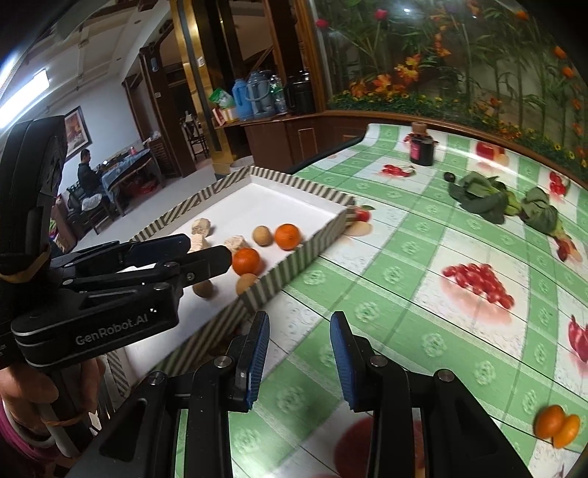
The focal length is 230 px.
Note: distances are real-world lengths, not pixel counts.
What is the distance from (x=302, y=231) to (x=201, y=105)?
2239mm

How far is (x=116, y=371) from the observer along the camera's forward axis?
145 millimetres

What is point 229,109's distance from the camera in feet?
4.967

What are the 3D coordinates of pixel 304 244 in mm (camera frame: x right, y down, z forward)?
(9, -17, 225)

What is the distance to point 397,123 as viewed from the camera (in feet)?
3.217

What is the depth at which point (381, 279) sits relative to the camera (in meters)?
0.219

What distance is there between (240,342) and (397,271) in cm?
18.7

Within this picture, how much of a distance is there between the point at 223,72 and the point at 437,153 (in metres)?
2.066

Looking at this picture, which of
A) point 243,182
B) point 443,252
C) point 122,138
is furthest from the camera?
point 122,138

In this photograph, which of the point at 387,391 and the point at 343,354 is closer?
the point at 387,391

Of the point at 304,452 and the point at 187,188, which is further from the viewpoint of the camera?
the point at 187,188

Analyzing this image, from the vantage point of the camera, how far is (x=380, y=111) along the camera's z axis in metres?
1.023

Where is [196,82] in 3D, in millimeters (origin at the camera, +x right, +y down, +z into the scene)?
(-944, -1704, 1499)

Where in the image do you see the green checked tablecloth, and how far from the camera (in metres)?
(404, 294), 0.201 metres

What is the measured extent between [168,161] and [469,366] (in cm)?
413.0

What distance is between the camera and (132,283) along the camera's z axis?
0.086m

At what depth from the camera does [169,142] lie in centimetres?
281.0

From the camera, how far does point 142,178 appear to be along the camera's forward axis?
9.884 feet
